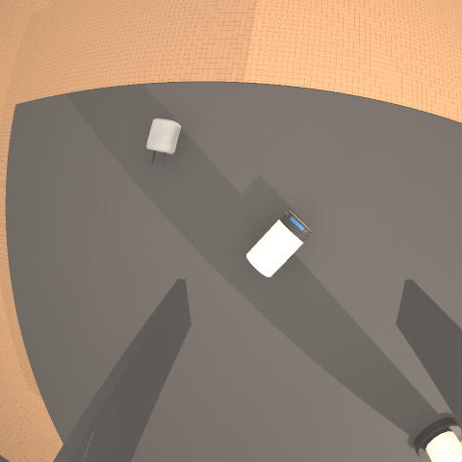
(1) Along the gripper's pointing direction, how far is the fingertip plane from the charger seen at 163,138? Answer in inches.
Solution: 6.5 inches
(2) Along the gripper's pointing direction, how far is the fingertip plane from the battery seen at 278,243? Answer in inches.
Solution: 5.7 inches
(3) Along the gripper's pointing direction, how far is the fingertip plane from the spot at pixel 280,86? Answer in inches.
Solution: 7.8 inches
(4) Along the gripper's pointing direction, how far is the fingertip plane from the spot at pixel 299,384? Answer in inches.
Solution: 6.1 inches
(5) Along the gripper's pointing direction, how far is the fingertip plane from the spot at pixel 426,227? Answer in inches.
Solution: 7.0 inches
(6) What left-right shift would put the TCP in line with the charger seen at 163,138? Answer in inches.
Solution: 4.7 inches to the left
